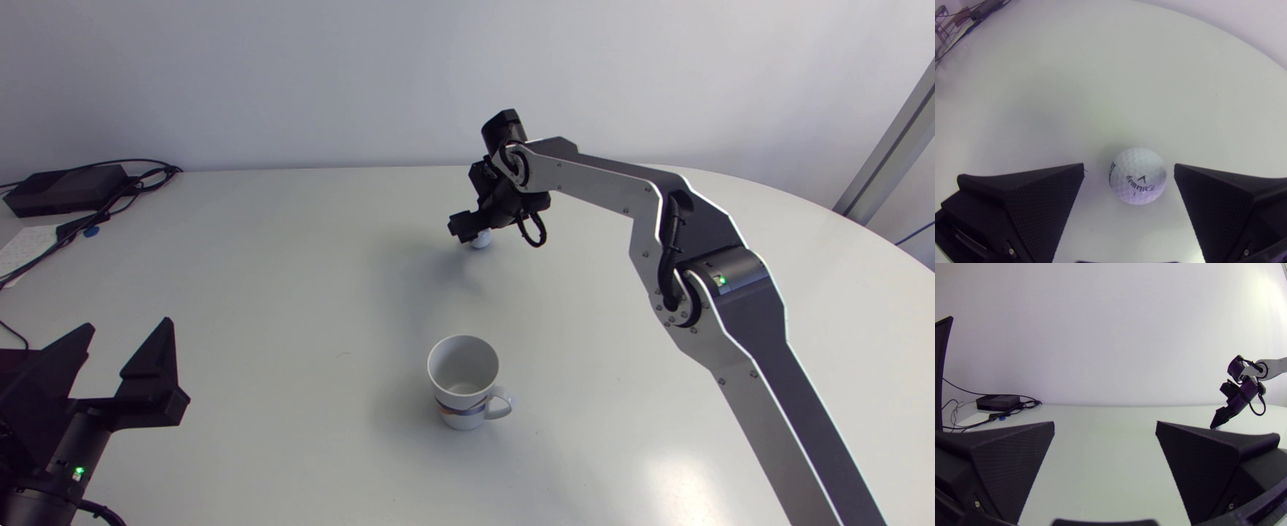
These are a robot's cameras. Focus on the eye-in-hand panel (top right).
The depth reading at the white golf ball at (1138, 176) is 98 millimetres.
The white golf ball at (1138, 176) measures 38 millimetres across.
